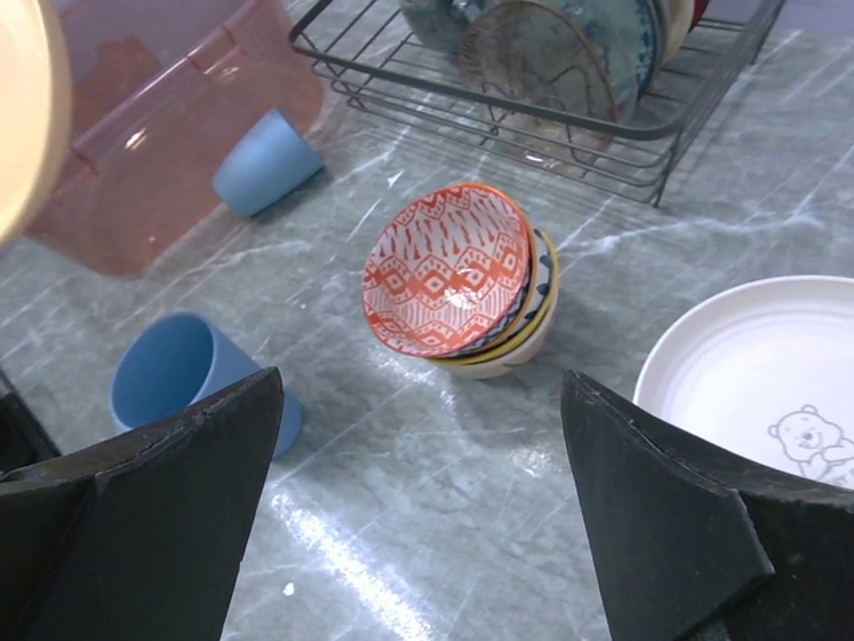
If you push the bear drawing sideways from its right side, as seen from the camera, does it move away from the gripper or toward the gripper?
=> toward the gripper
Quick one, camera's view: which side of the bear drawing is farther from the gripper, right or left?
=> right
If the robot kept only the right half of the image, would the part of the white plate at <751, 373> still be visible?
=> yes
